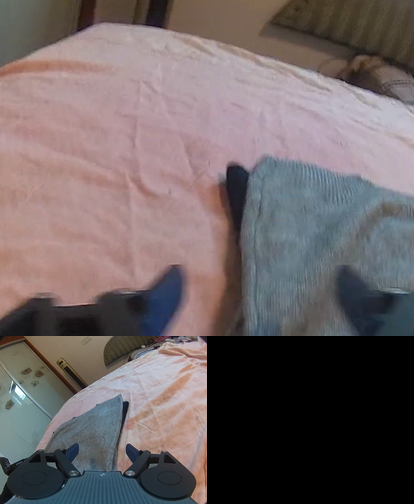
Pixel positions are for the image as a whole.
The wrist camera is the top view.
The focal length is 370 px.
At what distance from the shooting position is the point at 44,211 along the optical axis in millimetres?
245

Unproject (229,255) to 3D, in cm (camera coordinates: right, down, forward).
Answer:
(1.4, 6.0, 25.2)

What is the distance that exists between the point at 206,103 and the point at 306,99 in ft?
0.653

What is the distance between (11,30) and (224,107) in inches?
29.43

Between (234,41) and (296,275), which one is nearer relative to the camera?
(296,275)

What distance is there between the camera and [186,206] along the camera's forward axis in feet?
0.940

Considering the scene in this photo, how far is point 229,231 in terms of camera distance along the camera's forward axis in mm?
272

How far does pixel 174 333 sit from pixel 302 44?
4.779ft

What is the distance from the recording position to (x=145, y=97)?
436mm

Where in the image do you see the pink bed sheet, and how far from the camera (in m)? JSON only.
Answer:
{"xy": [67, 161], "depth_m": 0.299}

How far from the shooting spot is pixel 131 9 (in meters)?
1.419

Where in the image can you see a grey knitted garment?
[391, 250]

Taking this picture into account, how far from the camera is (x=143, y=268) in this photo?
0.736ft

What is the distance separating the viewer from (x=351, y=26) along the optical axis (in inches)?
54.01

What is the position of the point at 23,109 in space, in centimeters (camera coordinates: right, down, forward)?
(-19.4, -6.1, 35.3)

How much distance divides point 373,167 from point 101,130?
32.2 centimetres

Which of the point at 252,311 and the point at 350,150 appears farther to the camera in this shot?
the point at 350,150

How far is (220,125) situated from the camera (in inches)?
16.66

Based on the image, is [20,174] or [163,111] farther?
[163,111]
